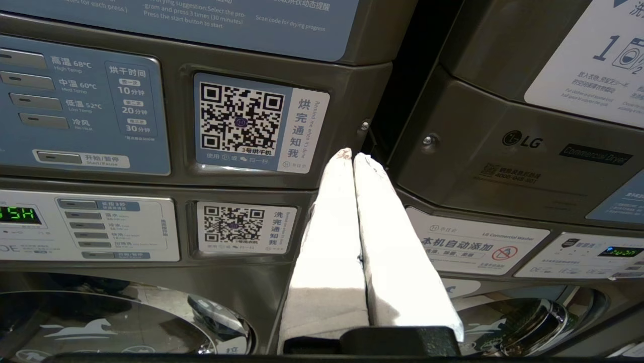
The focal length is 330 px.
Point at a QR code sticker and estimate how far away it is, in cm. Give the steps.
Location: (242, 111)
Endpoints: (200, 114), (280, 125)
Size in pixels = √((280 - 200)² + (125 - 114)²) = 81 px
True size ≈ 6.1 cm
Depth = focal length × true size / size in pixels = 330 × 6.1 / 81 = 24.9 cm
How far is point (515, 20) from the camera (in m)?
0.24
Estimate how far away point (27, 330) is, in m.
0.48
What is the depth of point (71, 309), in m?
0.46
